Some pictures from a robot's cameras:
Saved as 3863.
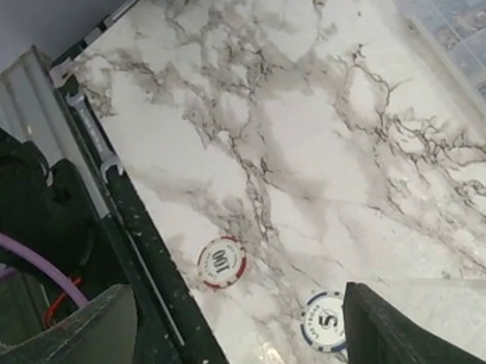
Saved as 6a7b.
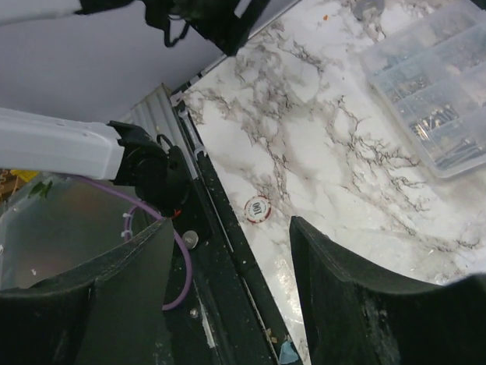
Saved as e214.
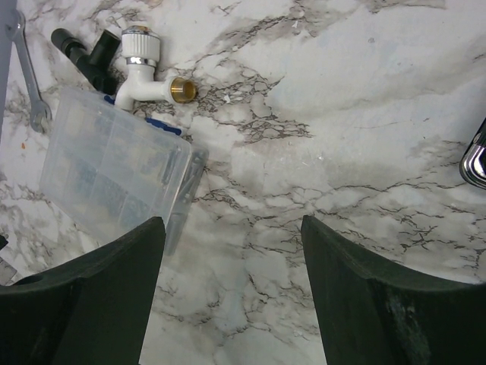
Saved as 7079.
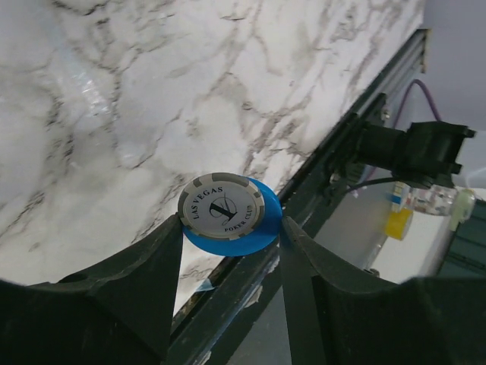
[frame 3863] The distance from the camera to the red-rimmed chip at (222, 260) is 40.7 cm.
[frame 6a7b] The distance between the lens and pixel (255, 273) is 38.9 cm.
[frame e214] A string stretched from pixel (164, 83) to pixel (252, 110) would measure 9.4 cm.
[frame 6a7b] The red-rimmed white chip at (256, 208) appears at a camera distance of 42.3 cm.
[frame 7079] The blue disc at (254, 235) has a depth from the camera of 14.8 cm.
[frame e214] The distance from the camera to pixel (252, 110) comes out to 26.8 cm.
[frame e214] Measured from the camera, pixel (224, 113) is 28.4 cm away.
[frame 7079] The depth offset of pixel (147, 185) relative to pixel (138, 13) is 4.1 cm.
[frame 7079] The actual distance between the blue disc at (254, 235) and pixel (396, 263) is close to 249.9 cm.
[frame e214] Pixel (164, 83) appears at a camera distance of 29.0 cm.
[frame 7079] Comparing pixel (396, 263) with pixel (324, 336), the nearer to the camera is pixel (324, 336).
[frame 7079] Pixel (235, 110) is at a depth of 25.4 cm.
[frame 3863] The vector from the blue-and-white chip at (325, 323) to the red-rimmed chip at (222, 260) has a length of 9.6 cm.
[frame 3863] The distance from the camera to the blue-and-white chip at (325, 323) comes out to 34.8 cm.
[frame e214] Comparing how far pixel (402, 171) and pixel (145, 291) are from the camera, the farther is pixel (402, 171).
